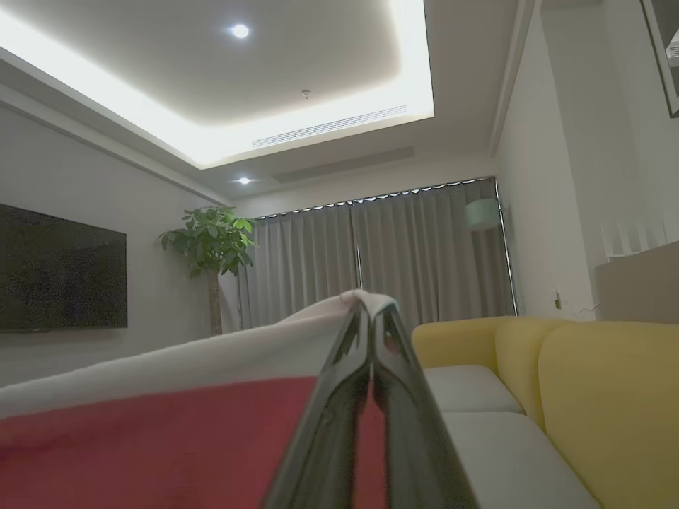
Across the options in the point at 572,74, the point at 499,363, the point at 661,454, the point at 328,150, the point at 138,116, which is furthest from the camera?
the point at 328,150

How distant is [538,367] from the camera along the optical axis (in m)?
1.26

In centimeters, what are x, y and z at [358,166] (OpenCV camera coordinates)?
(20.6, -93.1, 378.9)

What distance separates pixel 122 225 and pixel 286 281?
1.66m

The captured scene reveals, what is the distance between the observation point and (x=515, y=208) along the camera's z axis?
2.76 m

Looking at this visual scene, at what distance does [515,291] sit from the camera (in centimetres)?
316.6

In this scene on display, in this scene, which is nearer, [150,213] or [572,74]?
[572,74]

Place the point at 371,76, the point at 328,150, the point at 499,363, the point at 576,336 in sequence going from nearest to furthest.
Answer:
the point at 576,336 < the point at 499,363 < the point at 371,76 < the point at 328,150

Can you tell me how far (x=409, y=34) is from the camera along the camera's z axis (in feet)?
7.34

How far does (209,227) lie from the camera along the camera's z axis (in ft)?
10.75

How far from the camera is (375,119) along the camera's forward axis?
302.7 cm

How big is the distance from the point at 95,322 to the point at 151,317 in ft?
1.84

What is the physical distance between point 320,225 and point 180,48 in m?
2.10

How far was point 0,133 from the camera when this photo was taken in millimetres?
2208

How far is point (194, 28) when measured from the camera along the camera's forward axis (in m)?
2.16

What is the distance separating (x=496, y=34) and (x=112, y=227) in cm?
299.3

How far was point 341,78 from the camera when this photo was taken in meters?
2.61

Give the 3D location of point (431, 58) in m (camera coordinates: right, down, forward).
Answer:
(0.602, -1.283, 2.326)

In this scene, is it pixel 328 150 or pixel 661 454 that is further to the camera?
pixel 328 150

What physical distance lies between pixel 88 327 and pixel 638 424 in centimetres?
279.4

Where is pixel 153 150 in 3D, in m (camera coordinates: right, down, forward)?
(-1.574, -0.883, 3.161)

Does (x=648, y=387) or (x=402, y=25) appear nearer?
(x=648, y=387)

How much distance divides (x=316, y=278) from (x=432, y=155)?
5.906 feet
